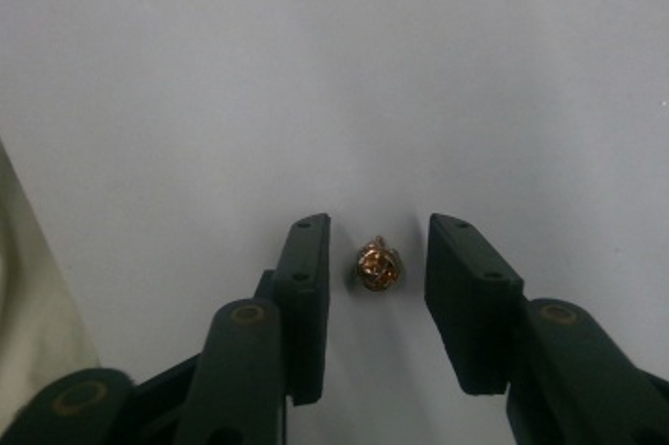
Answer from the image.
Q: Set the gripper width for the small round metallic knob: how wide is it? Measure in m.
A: 0.013
